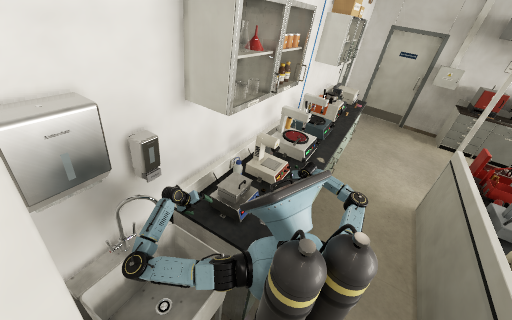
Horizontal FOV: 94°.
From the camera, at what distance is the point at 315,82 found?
11.839 feet

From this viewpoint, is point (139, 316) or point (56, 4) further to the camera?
point (139, 316)

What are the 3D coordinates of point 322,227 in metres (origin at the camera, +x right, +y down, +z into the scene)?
(0.783, 0.795, 2.829)

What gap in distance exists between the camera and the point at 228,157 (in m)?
1.974

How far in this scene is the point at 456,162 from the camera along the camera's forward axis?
268.1 centimetres

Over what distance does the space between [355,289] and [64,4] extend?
3.938ft

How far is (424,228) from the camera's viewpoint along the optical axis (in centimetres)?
278.6

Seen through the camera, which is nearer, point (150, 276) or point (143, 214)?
point (150, 276)

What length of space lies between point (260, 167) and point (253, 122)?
515 millimetres

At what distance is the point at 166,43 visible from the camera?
1.122 metres

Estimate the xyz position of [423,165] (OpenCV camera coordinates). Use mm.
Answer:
(3164, 104, 4539)

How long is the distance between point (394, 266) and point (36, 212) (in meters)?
2.931

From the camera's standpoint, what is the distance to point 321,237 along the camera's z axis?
2.699m

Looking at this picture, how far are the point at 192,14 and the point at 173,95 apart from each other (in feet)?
1.308

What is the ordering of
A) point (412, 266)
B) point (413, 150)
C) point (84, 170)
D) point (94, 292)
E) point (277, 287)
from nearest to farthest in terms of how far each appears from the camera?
point (277, 287), point (84, 170), point (94, 292), point (412, 266), point (413, 150)

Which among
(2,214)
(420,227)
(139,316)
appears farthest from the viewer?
(420,227)

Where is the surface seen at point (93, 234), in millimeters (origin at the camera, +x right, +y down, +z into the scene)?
(-799, 366, 1182)

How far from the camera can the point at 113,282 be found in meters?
1.234

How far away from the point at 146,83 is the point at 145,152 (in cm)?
32.0

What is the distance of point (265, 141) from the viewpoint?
1.918 m

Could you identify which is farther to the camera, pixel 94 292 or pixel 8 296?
pixel 94 292

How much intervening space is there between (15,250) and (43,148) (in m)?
0.794

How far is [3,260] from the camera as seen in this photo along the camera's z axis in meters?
0.134
